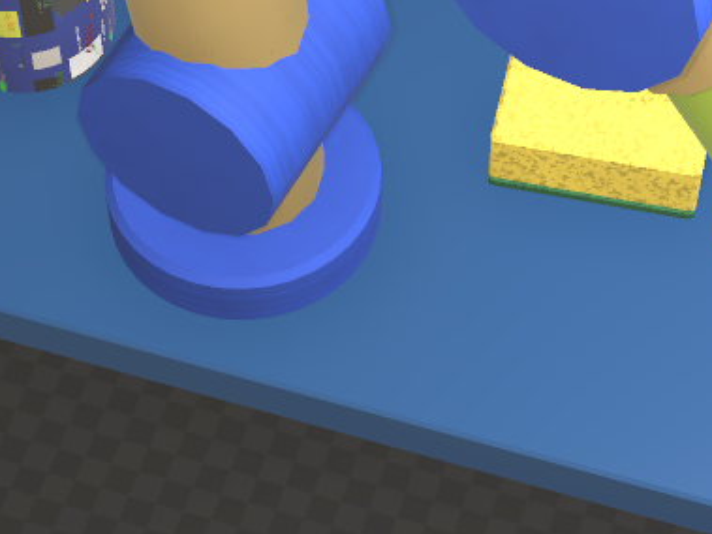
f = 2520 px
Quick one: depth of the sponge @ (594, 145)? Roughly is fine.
1.2 metres
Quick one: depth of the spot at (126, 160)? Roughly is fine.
1.2 metres
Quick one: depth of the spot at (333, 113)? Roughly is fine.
1.1 metres
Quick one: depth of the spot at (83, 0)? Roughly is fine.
1.2 metres
